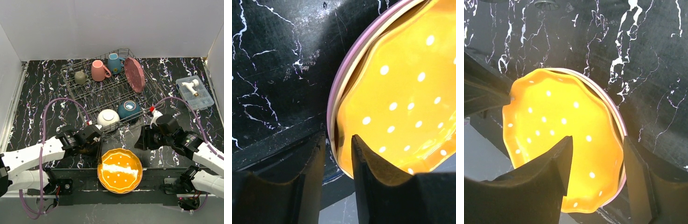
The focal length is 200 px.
The orange dotted scalloped plate @ <556, 121> appears at a camera distance of 27.4 cm.
Comparing the spot at pixel <495, 195> with the spot at pixel <483, 49>, the object at greater depth is the spot at pixel <483, 49>.
In camera coordinates, the spot at pixel <674, 178> has a depth of 6.6 cm.
The spot at pixel <597, 101> lies at roughly 22.4 cm from the camera.
Looking through the camera, the spot at pixel <504, 163> is about 43.5 cm away.
The range from the camera to the spot at pixel <561, 88> is 25.6 cm.
The distance from the camera to the spot at pixel <515, 84> comes out to 28.4 cm.
